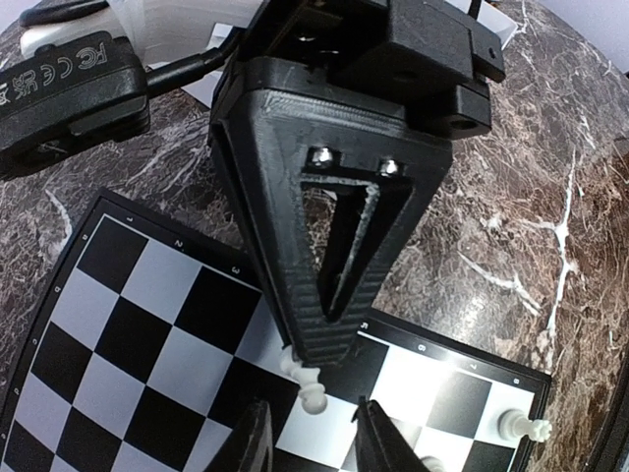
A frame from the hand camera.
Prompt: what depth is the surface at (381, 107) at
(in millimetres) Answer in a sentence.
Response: The picture puts the surface at (381, 107) at a depth of 85 mm.

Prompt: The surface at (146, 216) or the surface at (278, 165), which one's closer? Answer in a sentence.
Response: Measured from the camera, the closer of the surface at (278, 165) and the surface at (146, 216) is the surface at (278, 165).

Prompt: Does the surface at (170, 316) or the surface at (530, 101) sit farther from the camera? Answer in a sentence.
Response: Comparing the surface at (530, 101) and the surface at (170, 316), the more distant object is the surface at (530, 101).

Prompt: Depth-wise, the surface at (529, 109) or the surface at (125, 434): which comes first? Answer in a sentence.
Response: Weighing the surface at (529, 109) against the surface at (125, 434) for camera distance, the nearer is the surface at (125, 434).

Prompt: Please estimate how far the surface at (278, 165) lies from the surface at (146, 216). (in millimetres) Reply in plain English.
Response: Straight-line distance, the surface at (278, 165) to the surface at (146, 216): 111 mm.

